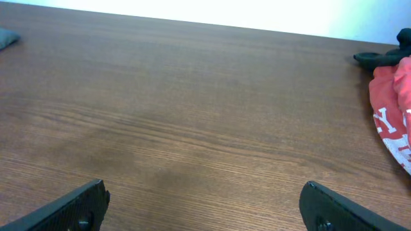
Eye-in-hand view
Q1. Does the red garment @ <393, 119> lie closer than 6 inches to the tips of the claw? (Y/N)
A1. N

